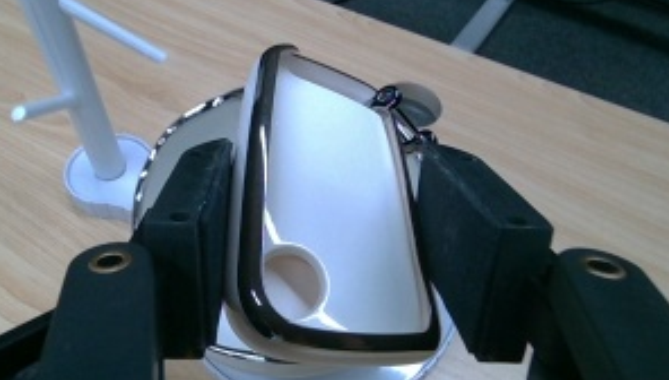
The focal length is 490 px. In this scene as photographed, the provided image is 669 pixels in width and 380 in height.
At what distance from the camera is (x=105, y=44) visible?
39.9 centimetres

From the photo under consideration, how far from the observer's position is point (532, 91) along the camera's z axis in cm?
40.0

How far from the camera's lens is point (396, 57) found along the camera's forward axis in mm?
413

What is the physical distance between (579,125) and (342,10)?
0.722ft

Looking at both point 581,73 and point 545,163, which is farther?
point 581,73

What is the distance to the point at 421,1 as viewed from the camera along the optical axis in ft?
5.22

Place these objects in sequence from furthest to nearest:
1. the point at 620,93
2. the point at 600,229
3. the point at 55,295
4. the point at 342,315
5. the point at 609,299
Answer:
the point at 620,93
the point at 600,229
the point at 55,295
the point at 342,315
the point at 609,299

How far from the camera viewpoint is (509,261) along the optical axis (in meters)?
0.08

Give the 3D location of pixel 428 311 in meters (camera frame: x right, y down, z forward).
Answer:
(0.017, 0.022, 0.094)

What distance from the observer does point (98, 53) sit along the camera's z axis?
1.285 feet

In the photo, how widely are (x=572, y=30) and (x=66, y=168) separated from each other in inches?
64.83

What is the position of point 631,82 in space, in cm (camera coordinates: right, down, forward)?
(83.8, -30.7, 146.0)

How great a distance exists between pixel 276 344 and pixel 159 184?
0.15 metres

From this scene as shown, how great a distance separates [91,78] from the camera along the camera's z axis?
0.25 m

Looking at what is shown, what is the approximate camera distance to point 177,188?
0.08m

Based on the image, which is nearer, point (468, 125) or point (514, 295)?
point (514, 295)

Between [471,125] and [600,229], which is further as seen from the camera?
[471,125]

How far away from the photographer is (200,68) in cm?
38.8

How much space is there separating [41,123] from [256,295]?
13.20 inches

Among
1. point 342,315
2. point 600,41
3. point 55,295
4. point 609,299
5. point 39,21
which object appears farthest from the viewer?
point 600,41

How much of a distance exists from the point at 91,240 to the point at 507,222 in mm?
276

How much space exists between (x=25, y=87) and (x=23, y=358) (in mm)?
374

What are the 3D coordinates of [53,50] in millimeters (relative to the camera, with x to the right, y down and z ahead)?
(-137, -68, 223)
